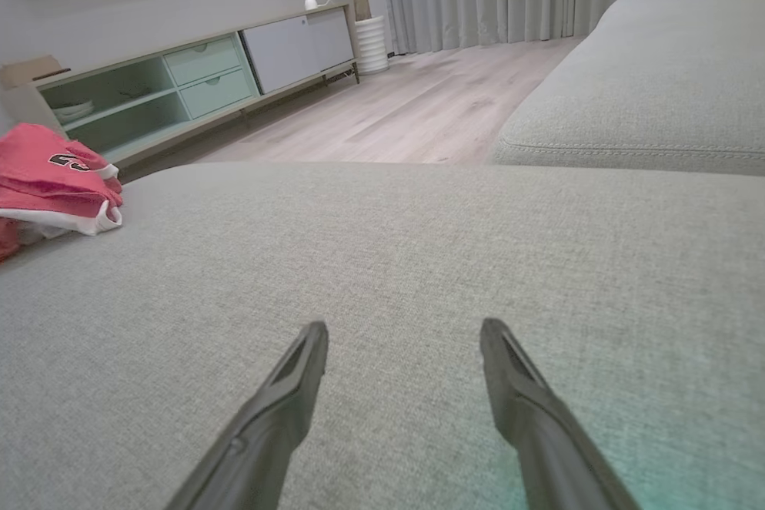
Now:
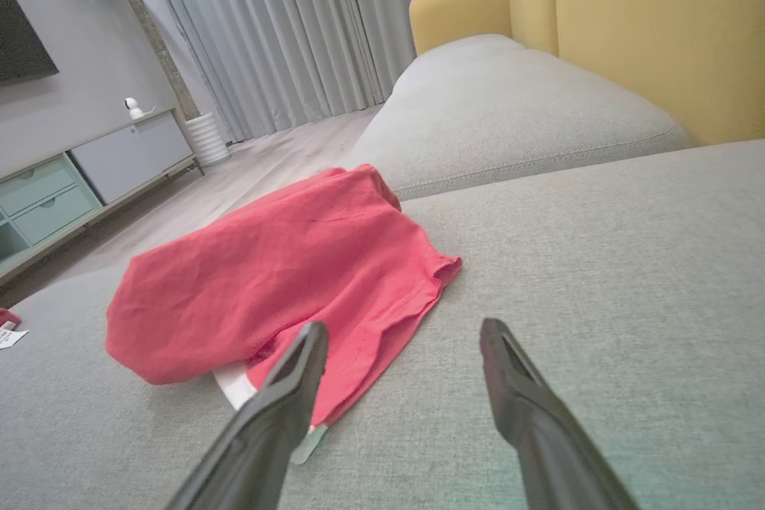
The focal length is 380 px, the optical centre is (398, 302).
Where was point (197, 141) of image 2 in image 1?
[361, 45]
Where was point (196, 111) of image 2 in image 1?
[368, 12]
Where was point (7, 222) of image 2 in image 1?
[175, 91]
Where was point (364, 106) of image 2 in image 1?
[547, 37]
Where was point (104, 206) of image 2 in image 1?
[261, 95]
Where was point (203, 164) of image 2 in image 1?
[361, 71]
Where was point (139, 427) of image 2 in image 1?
[150, 493]
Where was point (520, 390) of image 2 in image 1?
on the gripper
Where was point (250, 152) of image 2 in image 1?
[409, 68]
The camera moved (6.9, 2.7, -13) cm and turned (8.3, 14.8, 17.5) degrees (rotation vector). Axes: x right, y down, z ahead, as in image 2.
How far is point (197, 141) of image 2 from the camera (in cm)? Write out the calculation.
Same point in image 1: (361, 45)
Lens distortion: small
With the camera's turn undone = (361, 45) rotated by (-8.3, -14.8, -17.5) degrees = (196, 138)
Shift in y = 138 − 141 = -3 px, too small to triangulate
Depth ≈ 294.1 cm
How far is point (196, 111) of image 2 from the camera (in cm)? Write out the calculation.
Same point in image 1: (368, 12)
Lens distortion: small
With the camera's turn undone = (368, 12) rotated by (-8.3, -14.8, -17.5) degrees = (195, 107)
Shift in y = 107 − 111 = -4 px, too small to triangulate
Depth ≈ 307.6 cm
